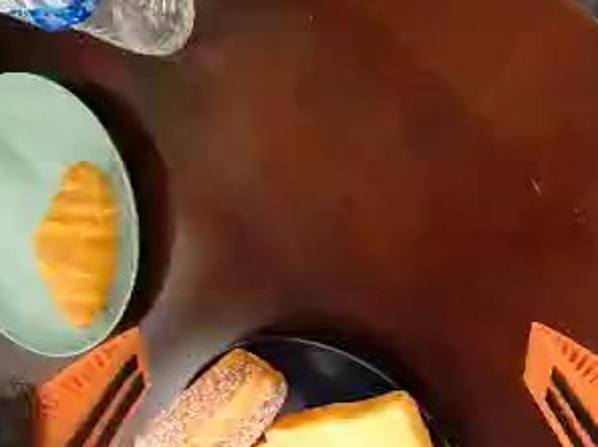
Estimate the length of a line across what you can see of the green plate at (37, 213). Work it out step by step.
Real span ≈ 25.4 cm
Edge pixels: (16, 74), (60, 356)
Apparent span = √((60 − 16)² + (356 − 74)²) = 285 px
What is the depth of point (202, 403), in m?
0.33
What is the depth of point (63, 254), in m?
0.39
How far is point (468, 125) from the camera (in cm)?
29.3
